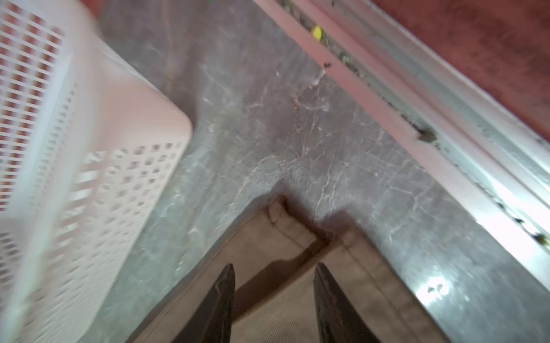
Q1. What's the tool-frame vertical offset between the gripper's line and the white basket at 92,187 (cm)?
A1. up by 3.4 centimeters

Q2. Figure out whether the white basket at 92,187 lies left or right of the hand.
A2. left

